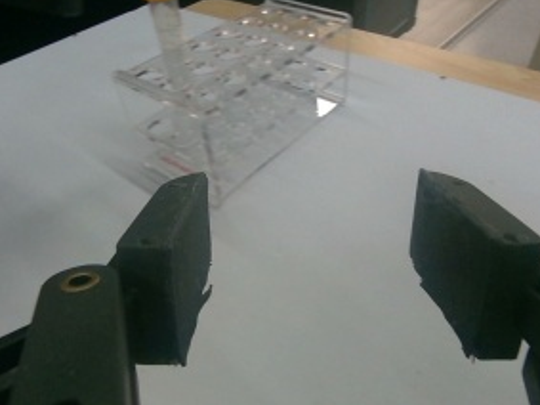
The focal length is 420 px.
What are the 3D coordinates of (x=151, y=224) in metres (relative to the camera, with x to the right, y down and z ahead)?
(-0.023, 0.004, 0.082)

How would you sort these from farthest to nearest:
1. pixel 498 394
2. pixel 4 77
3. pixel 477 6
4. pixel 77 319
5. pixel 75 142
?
pixel 477 6
pixel 4 77
pixel 75 142
pixel 498 394
pixel 77 319

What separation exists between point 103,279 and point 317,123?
0.280 m

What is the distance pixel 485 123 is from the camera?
1.050ft

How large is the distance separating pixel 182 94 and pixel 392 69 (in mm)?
232

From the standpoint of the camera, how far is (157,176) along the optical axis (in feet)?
0.982

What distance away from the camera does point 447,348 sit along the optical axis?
0.193m

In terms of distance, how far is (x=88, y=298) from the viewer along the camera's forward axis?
2.65 inches

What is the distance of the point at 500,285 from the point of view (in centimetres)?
7.5

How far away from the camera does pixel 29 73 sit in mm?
431

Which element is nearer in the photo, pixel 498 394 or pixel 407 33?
pixel 498 394

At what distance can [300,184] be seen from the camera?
0.930 feet

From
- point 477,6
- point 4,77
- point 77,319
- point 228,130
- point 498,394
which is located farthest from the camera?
point 477,6

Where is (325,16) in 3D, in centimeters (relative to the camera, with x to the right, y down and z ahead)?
(4.2, -13.9, 31.0)

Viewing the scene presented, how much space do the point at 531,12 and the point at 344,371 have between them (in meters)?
2.676

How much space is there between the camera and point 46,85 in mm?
411

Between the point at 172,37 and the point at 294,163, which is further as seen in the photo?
the point at 294,163

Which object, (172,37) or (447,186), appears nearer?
(447,186)

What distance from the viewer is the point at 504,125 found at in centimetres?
31.7

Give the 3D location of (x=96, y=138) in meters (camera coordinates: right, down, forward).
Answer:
(-0.140, -0.052, 0.339)

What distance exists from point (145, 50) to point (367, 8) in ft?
4.232

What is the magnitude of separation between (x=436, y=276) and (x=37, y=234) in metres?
0.254

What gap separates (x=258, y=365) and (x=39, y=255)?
15.4cm
